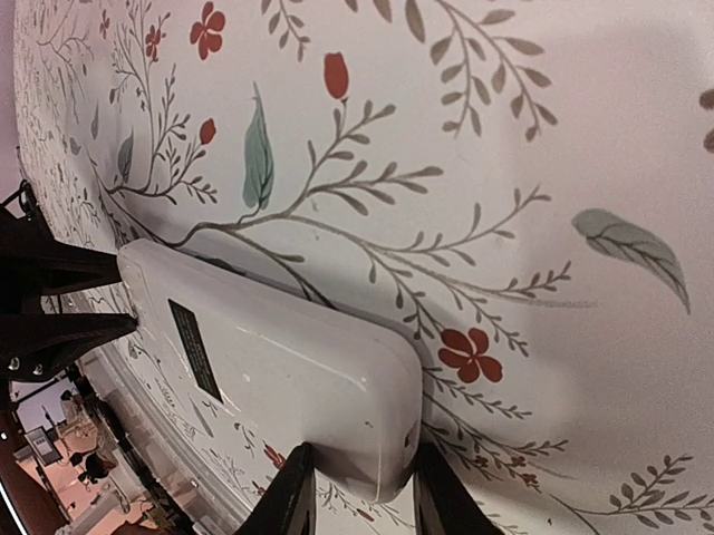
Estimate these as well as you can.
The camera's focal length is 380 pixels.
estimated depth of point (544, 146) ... 5.2 cm.
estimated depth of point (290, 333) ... 7.9 cm.
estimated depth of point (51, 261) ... 12.8 cm.
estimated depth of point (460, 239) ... 6.7 cm.
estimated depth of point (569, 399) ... 6.4 cm.
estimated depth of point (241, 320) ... 8.7 cm.
